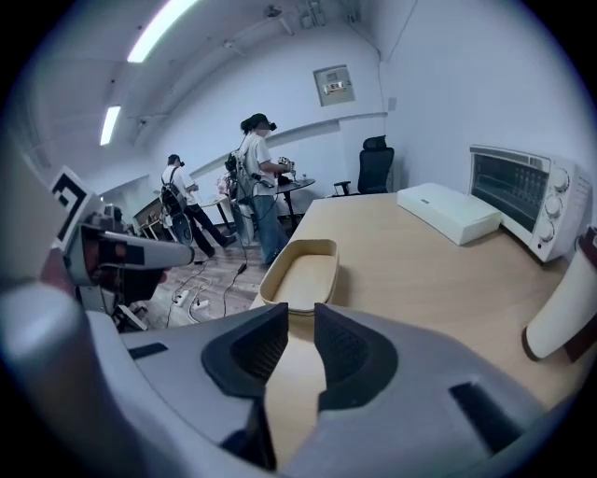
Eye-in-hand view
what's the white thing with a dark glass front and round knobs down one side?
it's a toaster oven.

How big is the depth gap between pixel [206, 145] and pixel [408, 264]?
Around 190.5 cm deeper.

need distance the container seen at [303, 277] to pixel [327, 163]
Just about 206.7 cm.

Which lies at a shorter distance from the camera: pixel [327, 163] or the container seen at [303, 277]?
The container seen at [303, 277], by the look of it.

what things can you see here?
toaster oven, white box, shallow tray, table, office chair, people with backpacks, cables, ceiling lights, gripper

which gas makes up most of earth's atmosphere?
nitrogen

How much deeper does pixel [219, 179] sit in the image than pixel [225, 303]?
Around 39.4 cm, I think.

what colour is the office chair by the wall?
the office chair is black.

